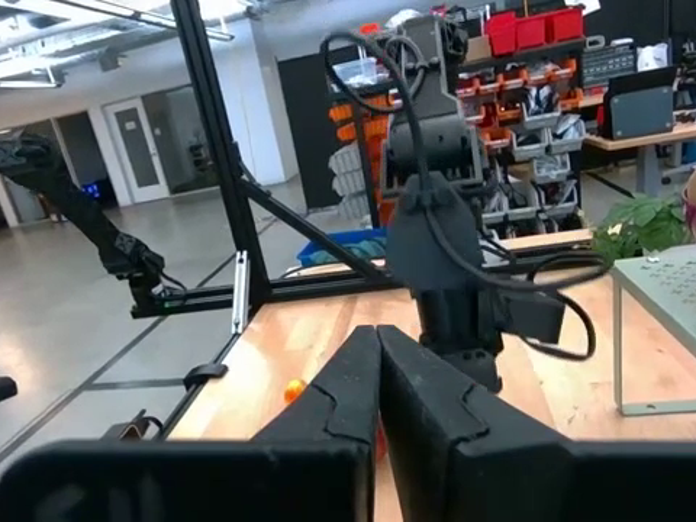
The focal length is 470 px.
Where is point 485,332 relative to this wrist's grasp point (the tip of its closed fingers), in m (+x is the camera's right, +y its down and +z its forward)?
(0.100, 0.036, 0.259)

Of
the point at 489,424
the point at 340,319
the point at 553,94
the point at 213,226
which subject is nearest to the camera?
the point at 489,424

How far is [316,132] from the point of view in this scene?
4.44 meters

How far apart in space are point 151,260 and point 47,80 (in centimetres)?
494.1

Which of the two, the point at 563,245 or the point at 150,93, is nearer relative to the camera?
the point at 563,245

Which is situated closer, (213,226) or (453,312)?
(453,312)

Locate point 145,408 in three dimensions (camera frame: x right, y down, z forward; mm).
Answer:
(-933, 678, 2110)

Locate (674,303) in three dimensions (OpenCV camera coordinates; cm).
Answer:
(21.8, 2.9, 32.1)

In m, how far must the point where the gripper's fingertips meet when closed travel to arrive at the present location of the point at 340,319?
0.65

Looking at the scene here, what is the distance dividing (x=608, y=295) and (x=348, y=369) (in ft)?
2.27

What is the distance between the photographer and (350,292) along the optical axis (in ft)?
2.78

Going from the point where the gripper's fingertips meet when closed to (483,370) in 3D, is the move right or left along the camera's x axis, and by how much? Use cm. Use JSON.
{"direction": "right", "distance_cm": 8.3}

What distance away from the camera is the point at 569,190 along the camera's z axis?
232.5cm

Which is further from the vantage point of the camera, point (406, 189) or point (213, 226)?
point (213, 226)

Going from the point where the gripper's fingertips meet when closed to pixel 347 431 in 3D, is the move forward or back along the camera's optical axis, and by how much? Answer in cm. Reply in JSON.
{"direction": "back", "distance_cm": 5.0}

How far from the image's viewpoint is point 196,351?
256.8cm

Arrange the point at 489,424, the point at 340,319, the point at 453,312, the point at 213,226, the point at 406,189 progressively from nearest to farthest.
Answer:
the point at 489,424, the point at 406,189, the point at 453,312, the point at 340,319, the point at 213,226

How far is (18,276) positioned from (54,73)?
82.78 inches

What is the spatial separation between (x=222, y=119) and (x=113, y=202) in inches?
192.07

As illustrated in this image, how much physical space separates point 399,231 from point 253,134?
4.98 m

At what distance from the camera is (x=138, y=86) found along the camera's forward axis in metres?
4.69

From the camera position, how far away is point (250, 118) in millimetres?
4983

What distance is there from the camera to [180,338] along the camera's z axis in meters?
2.74

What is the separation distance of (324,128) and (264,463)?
456.5cm

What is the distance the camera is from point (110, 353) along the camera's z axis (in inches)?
107.18

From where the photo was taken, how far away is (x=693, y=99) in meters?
2.79

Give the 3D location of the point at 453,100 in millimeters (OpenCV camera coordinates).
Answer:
(86, -133, 394)
